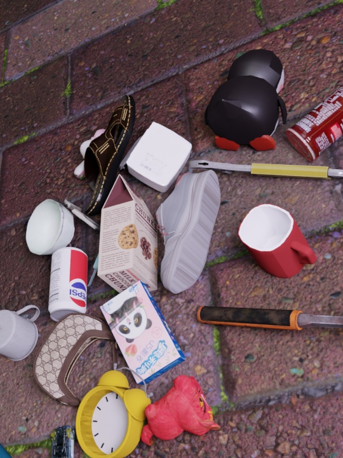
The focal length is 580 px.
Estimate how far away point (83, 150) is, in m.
1.255
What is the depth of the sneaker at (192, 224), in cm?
103.0
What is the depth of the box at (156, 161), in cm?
117.7
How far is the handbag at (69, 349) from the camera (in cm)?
102.9
